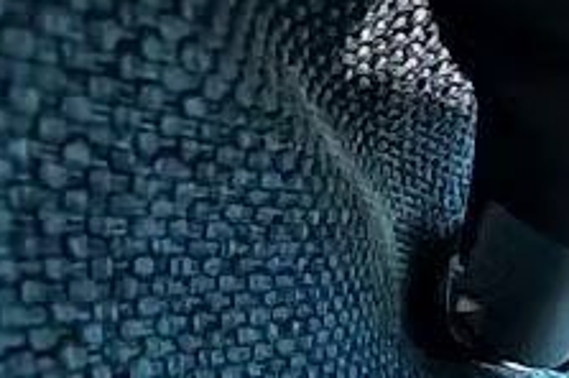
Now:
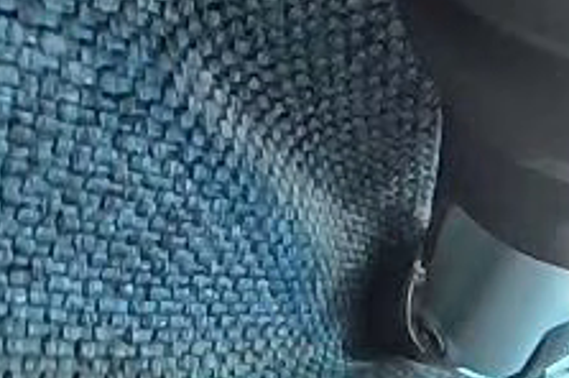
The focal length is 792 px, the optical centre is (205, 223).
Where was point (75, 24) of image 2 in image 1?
moved
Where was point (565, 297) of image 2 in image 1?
on the gripper
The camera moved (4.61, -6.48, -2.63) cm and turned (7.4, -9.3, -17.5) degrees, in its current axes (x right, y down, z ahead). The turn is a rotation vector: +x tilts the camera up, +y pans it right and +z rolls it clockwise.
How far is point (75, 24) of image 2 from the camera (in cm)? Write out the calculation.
In image 1: it moved, so can't triangulate
Depth ≈ 6.7 cm
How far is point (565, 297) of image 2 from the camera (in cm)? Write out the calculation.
In image 1: it moves with the camera, so can't triangulate
Depth ≈ 7.8 cm
